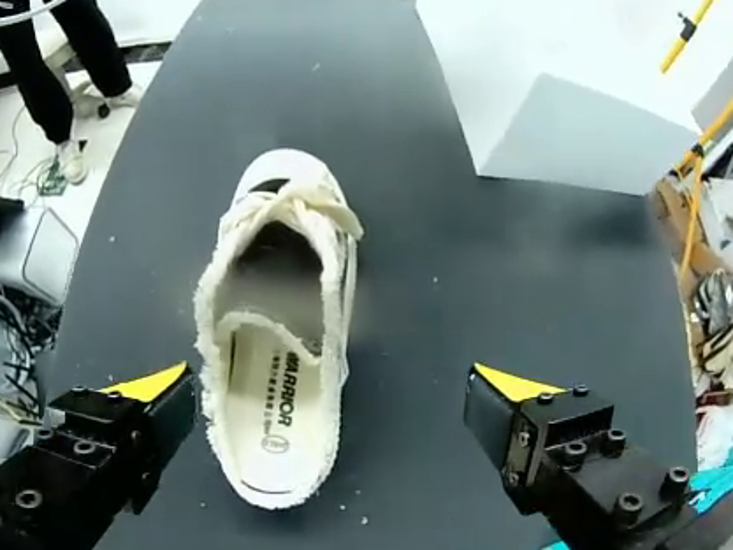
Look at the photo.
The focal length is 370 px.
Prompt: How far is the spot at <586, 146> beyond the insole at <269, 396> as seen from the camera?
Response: 0.092 m

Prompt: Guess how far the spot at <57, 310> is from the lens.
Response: 0.784 m

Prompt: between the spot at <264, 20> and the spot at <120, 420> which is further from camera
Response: The spot at <264, 20>

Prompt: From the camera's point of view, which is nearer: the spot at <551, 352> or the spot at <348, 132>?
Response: The spot at <551, 352>

